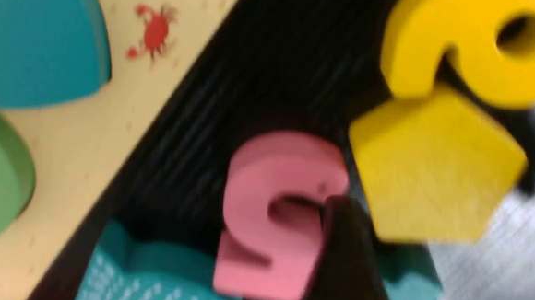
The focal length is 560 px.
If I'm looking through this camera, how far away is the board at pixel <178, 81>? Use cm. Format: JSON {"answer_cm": 11.6}
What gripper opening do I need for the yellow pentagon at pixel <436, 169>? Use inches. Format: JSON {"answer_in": 1.3}
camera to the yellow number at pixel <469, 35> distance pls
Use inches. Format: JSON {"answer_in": 4.1}
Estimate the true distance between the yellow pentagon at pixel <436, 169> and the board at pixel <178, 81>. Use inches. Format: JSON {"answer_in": 2.2}
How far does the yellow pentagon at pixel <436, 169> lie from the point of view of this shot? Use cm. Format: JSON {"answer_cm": 11.6}
